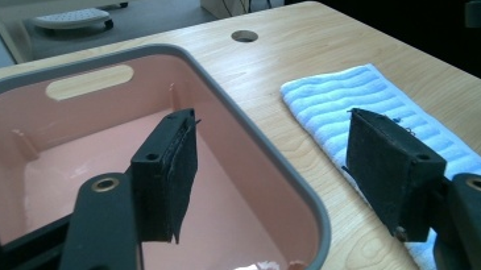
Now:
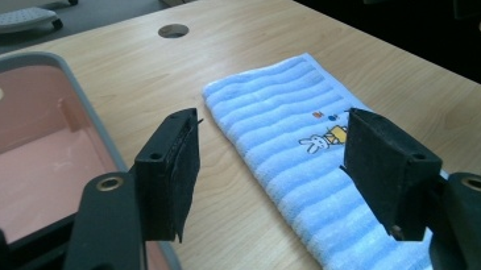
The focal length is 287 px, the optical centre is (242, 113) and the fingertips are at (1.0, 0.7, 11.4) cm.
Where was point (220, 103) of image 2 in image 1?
[298, 99]
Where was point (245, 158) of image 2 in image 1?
[324, 146]
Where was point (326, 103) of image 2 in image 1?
[390, 107]
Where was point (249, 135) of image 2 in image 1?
[327, 127]
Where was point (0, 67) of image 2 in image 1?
[137, 54]
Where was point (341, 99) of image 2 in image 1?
[404, 105]
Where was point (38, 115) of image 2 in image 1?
[152, 95]
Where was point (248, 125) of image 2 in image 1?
[324, 120]
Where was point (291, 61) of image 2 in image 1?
[357, 69]
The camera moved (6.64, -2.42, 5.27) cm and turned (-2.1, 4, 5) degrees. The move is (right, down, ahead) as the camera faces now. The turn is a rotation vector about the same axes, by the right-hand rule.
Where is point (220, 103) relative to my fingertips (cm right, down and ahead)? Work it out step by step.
Same point in image 1: (298, 99)
Lens distortion: small
With the camera's turn undone = (298, 99) rotated by (2.1, -4, -5) degrees = (276, 85)
Disparity in x = 276 - 220 = 56 px
Pixels from centre = 276 - 242 = 34 px
Depth = (focal length * move right - pixels from centre * move ahead) / disparity = (287 * 6.64 - 34 * 5.27) / 56 = (1905.68 - 179.18) / 56 = 1726.5 / 56 = 30.8 cm
Right of the camera = (x - centre x) * depth / focal length = (220 - 242) * 30.8 / 287 = -2.4 cm
Down from the camera = (y - centre y) * depth / focal length = (103 - 113) * 30.8 / 287 = -1.1 cm
From the fingertips = (right, down, depth) - fingertips = (-2.4, -1.1, 30.8) - (1.0, 0.7, 11.4) = (-3.4, -1.8, 19.4) cm
Between the fingers? no
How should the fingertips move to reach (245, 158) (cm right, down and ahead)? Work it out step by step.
Same point in image 1: (324, 146)
Lens distortion: small
With the camera's turn undone = (324, 146) rotated by (2.1, -4, -5) degrees = (305, 129)
Disparity in x = 305 - 245 = 60 px
Pixels from centre = 305 - 242 = 63 px
Depth = (focal length * move right - pixels from centre * move ahead) / disparity = (287 * 6.64 - 63 * 5.27) / 60 = (1905.68 - 332.01) / 60 = 1573.67 / 60 = 26.2 cm
Right of the camera = (x - centre x) * depth / focal length = (245 - 242) * 26.2 / 287 = 0.3 cm
Down from the camera = (y - centre y) * depth / focal length = (158 - 113) * 26.2 / 287 = 4.1 cm
From the fingertips = (right, down, depth) - fingertips = (0.3, 4.1, 26.2) - (1.0, 0.7, 11.4) = (-0.7, 3.4, 14.8) cm
Between the fingers? no
